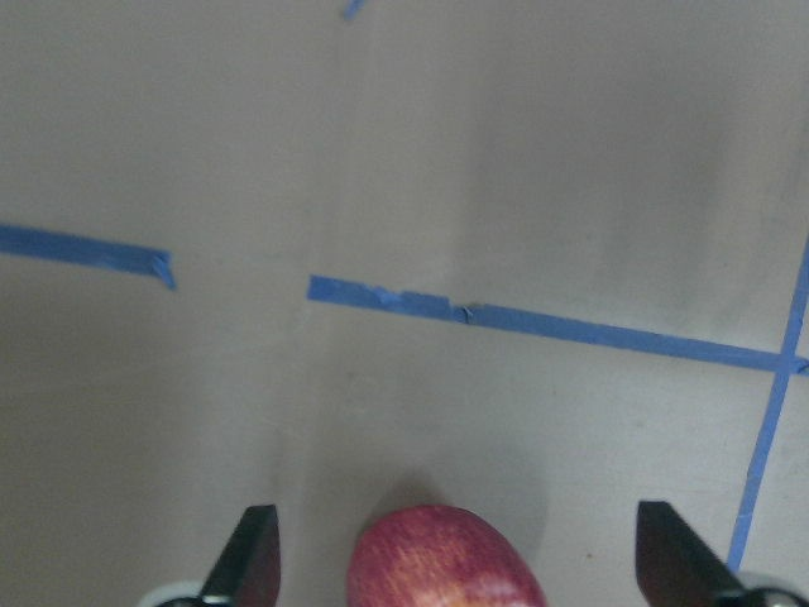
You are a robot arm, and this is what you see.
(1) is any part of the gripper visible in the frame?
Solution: Yes, its dark fingertips show at the bottom edge.
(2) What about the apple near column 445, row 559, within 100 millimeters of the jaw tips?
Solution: yes
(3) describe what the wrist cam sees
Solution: A plain greyish surface is marked with strips of blue tape, two of which cross near the right edge. A rounded reddish object that looks like a fruit is partly cut off at the bottom, between two dark gripper fingers.
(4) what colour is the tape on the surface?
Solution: Blue
